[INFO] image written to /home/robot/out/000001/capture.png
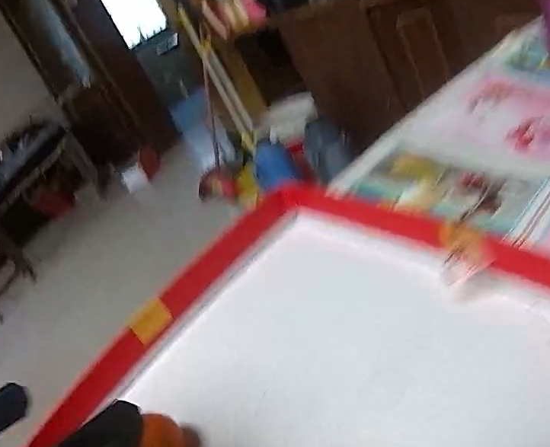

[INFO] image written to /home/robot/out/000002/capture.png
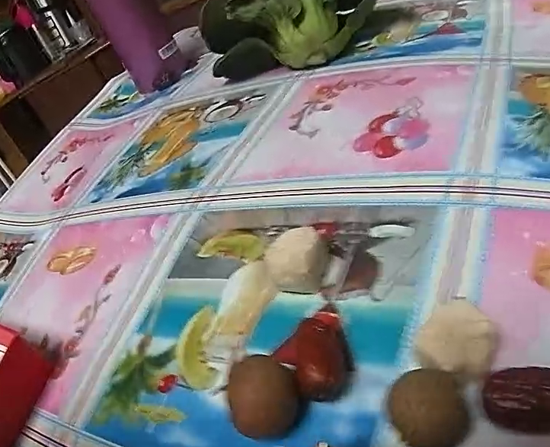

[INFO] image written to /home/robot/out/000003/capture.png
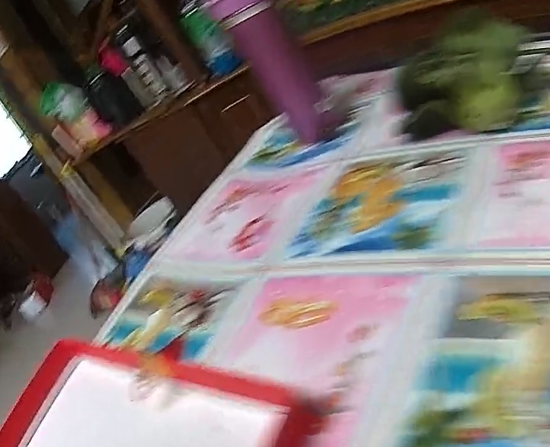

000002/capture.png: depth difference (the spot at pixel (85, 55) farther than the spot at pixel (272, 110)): 1028 mm
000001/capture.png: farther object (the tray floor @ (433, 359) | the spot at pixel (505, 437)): The tray floor @ (433, 359)
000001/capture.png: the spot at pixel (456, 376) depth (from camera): 180 mm
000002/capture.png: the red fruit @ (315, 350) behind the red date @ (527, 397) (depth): 38 mm
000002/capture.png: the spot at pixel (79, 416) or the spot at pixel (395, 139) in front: The spot at pixel (79, 416)
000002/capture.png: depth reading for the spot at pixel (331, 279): 176 mm
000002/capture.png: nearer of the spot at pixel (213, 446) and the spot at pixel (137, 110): The spot at pixel (213, 446)
